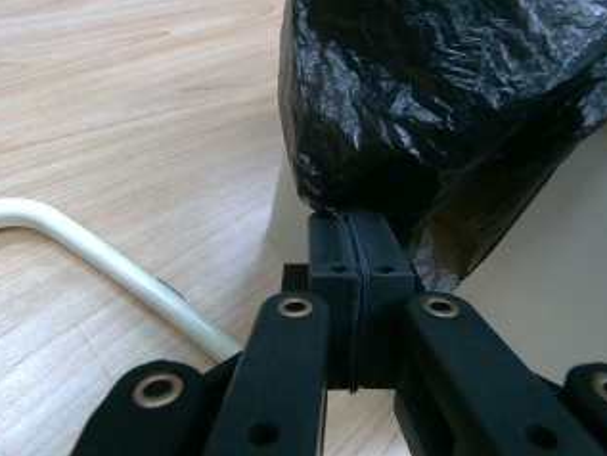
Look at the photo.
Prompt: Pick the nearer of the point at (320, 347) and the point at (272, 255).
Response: The point at (320, 347)

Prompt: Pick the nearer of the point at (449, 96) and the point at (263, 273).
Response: The point at (449, 96)

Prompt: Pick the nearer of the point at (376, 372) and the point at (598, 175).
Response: The point at (376, 372)

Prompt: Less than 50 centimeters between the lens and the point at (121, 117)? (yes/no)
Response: Yes

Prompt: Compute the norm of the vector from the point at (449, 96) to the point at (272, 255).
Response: About 12.9 centimeters

